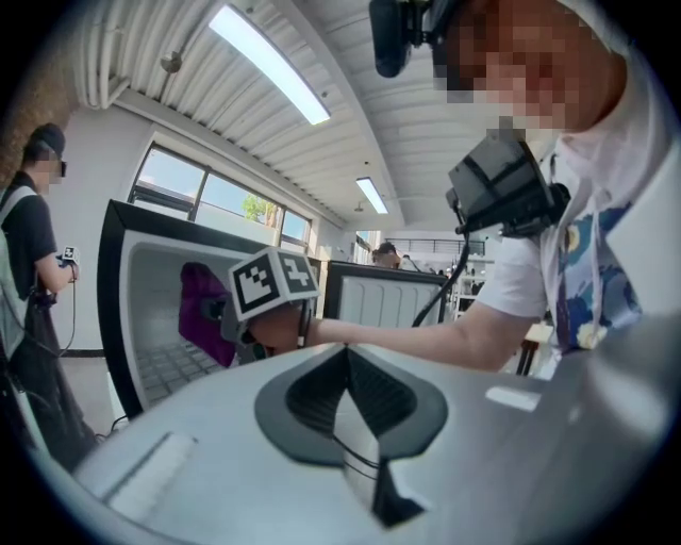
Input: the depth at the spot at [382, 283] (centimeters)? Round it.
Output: 39
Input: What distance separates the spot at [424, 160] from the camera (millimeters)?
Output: 1773
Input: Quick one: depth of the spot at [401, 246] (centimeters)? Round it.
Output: 381
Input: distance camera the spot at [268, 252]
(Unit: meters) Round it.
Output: 0.17
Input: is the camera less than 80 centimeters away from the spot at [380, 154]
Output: nope
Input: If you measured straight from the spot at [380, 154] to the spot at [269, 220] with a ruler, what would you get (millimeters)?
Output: 2374
